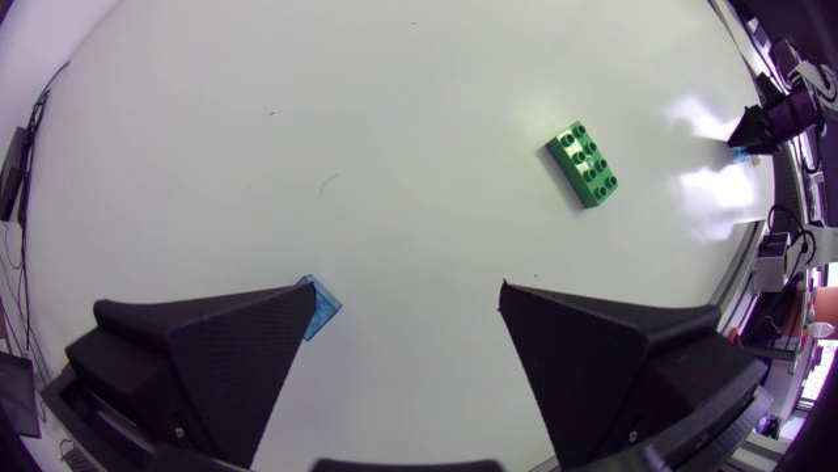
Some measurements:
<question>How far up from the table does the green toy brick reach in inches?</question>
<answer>0.9 inches</answer>
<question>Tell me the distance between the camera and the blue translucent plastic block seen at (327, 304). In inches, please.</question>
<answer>7.0 inches</answer>
